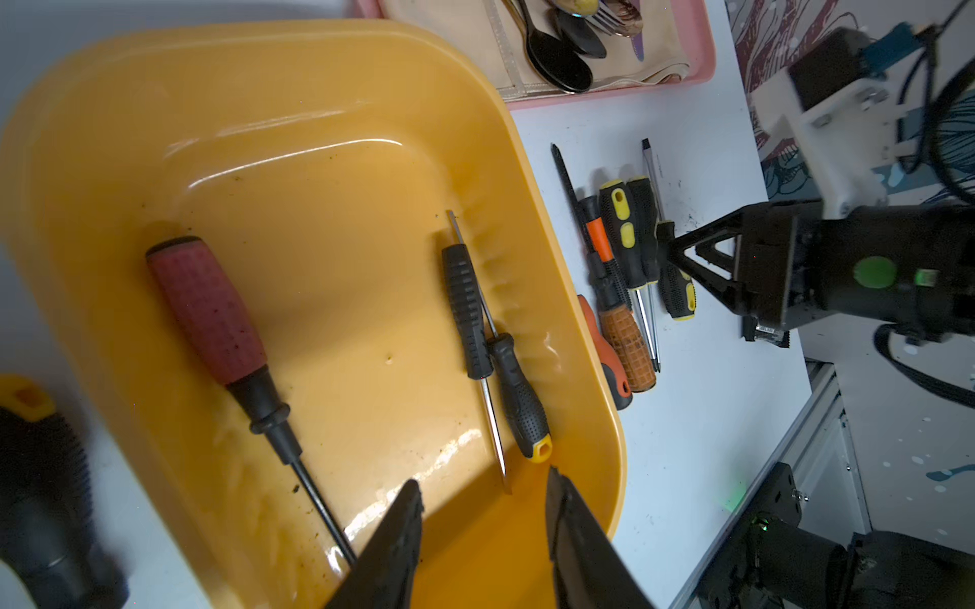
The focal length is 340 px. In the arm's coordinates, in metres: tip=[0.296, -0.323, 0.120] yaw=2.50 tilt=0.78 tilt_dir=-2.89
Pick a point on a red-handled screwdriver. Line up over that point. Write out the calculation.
Red-handled screwdriver: pixel (208, 309)
Spot straight below the gripper: (385, 421)
Error right in the picture ≈ -0.074 m
Error up in the picture ≈ 0.051 m
Picture right, in the arm's axes = (cos(yaw), sin(yaw)) = (cos(2.50), sin(2.50)) = (-0.801, 0.598)
Picture up, in the arm's axes = (-sin(yaw), cos(yaw)) = (-0.598, -0.801)
Move = error right × picture right + error up × picture up = -0.074 × (-0.801, 0.598) + 0.051 × (-0.598, -0.801) = (0.029, -0.085) m
Goal = tip + move = (0.296, -0.323) + (0.029, -0.085) = (0.325, -0.408) m
Length of the move = √(0.029² + (-0.085)²) = 0.090 m
Already lined up (within 0.02 m)? 0.090 ≥ 0.02, so no
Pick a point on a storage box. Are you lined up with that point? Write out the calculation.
Storage box: pixel (327, 79)
Spot straight below the gripper: (385, 421)
Error right in the picture ≈ -0.039 m
Error up in the picture ≈ 0.136 m
Picture right, in the arm's axes = (cos(yaw), sin(yaw)) = (cos(2.50), sin(2.50)) = (-0.801, 0.598)
Picture up, in the arm's axes = (-sin(yaw), cos(yaw)) = (-0.598, -0.801)
Move = error right × picture right + error up × picture up = -0.039 × (-0.801, 0.598) + 0.136 × (-0.598, -0.801) = (-0.050, -0.132) m
Goal = tip + move = (0.296, -0.323) + (-0.050, -0.132) = (0.246, -0.455) m
Length of the move = √((-0.050)² + (-0.132)²) = 0.141 m
Lined up (within 0.02 m)? 0.141 ≥ 0.02, so no
